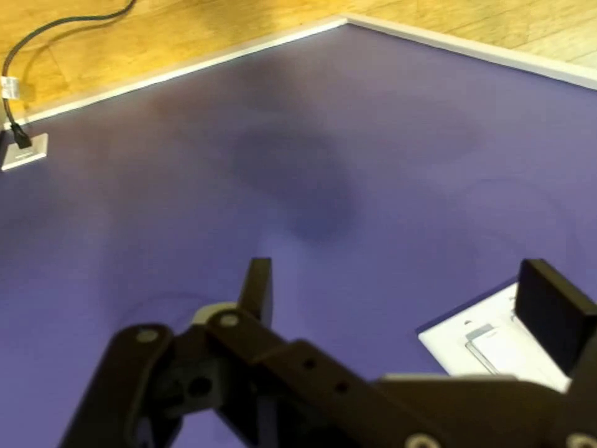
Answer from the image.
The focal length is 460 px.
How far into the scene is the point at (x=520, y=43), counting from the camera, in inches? Approximately 67.7 inches.
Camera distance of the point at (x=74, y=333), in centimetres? Approximately 44.4 centimetres.
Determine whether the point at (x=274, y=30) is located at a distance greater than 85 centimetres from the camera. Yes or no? Yes.
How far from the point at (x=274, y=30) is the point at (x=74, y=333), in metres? Approximately 1.066 metres.
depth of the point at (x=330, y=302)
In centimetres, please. Approximately 41.5 centimetres.
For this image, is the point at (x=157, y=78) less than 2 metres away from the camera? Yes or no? Yes.
